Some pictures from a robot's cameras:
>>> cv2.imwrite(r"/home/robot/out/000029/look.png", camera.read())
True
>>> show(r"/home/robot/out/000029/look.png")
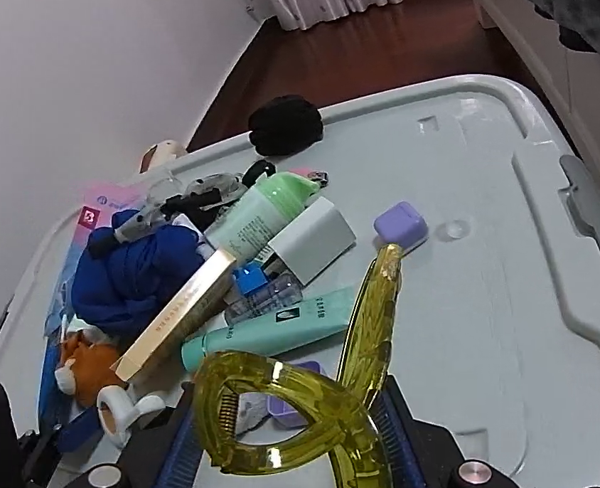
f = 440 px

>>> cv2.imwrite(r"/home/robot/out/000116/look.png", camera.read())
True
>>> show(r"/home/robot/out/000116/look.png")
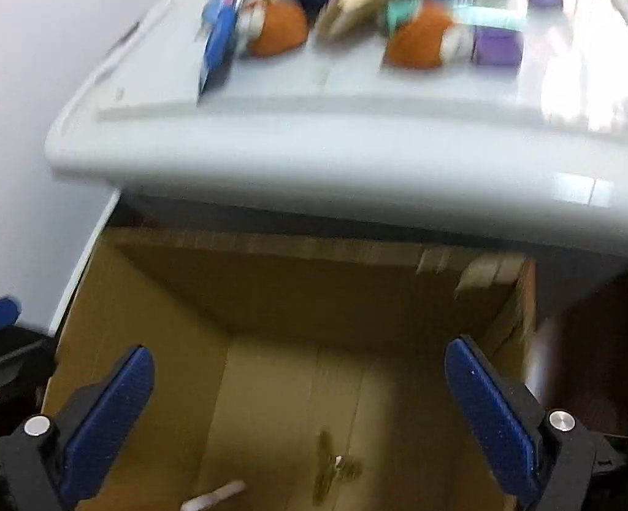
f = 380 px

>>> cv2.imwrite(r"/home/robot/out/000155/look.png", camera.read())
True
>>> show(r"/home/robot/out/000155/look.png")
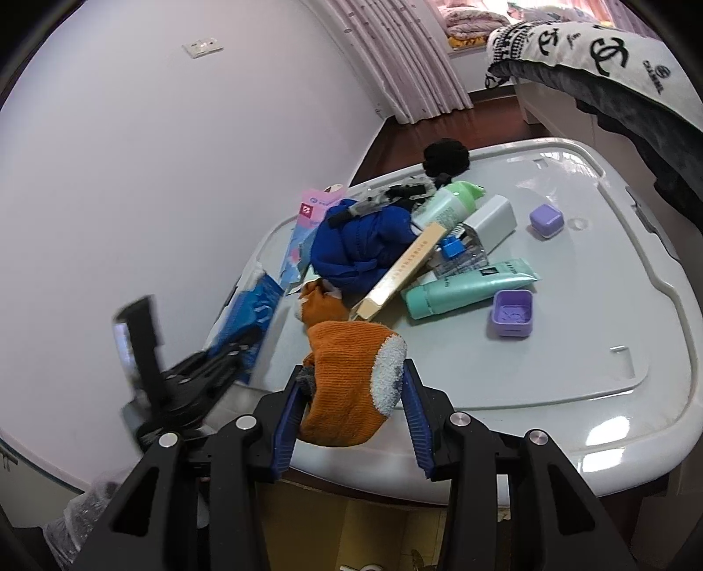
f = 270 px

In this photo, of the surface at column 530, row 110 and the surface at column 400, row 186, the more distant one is the surface at column 530, row 110.
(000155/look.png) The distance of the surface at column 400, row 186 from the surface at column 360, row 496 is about 28.7 centimetres.
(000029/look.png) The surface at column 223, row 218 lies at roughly 33.6 centimetres from the camera.
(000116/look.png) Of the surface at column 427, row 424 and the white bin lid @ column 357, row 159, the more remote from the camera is the surface at column 427, row 424.
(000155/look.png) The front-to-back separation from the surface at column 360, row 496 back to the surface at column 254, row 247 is 55.4 centimetres.
